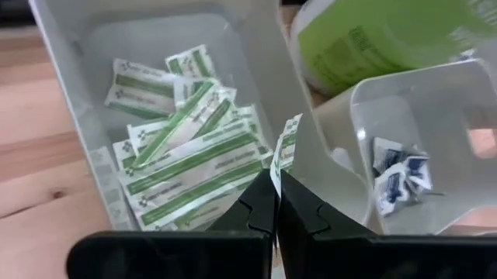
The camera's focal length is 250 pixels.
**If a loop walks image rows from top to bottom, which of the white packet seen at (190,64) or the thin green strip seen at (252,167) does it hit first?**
the white packet

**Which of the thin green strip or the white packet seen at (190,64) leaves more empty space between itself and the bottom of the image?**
the white packet

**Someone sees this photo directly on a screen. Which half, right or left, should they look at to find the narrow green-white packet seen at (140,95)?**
left

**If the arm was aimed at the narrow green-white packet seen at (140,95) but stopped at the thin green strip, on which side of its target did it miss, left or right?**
right

